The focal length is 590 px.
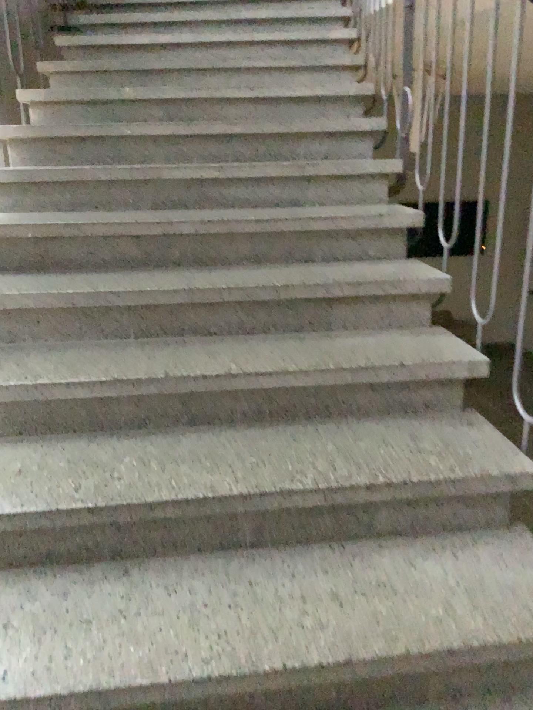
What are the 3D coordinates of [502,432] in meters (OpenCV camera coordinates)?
(0.60, 0.22, 1.50)

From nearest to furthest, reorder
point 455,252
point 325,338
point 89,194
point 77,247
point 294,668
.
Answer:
point 294,668 → point 325,338 → point 455,252 → point 77,247 → point 89,194

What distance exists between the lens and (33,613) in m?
1.15

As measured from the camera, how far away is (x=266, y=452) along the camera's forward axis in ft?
4.69

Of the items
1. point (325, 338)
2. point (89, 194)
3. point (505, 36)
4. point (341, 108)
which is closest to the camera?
point (505, 36)

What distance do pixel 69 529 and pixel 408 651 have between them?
2.36 ft

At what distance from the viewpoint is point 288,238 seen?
1989 mm

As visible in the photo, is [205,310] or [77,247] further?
[77,247]

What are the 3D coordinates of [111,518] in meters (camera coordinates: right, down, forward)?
(-0.33, 0.36, 1.25)

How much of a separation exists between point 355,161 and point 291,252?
0.55 m

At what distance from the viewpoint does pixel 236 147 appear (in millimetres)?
2441

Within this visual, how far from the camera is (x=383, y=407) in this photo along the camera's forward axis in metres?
1.56

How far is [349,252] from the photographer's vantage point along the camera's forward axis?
6.59 ft

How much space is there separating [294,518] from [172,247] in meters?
1.05

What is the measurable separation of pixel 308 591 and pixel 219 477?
0.30m

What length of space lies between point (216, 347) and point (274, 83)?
1790 mm

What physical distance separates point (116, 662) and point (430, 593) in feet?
1.99

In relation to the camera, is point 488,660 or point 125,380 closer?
point 488,660

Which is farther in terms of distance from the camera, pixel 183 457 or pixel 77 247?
pixel 77 247

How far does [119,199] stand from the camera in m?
2.21

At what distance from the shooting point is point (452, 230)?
72.4 inches

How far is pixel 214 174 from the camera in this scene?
7.26ft

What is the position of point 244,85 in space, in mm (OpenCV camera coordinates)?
(-102, -1273, 2881)
